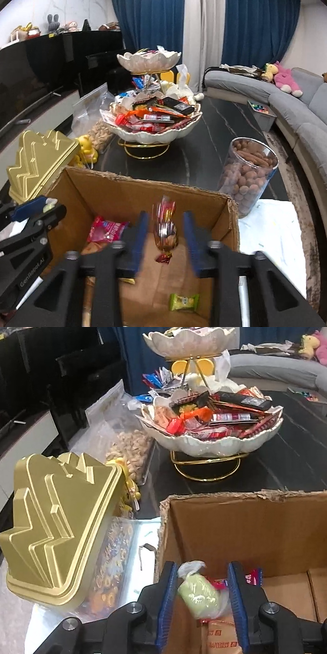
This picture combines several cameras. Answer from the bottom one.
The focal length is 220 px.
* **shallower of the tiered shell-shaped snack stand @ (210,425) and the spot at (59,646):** the spot at (59,646)
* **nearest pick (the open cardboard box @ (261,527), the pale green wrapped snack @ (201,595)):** the pale green wrapped snack
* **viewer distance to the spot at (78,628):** 64 millimeters
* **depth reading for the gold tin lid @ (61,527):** 203 millimeters
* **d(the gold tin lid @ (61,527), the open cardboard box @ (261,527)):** 194 millimeters
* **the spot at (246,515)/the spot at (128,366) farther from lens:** the spot at (128,366)
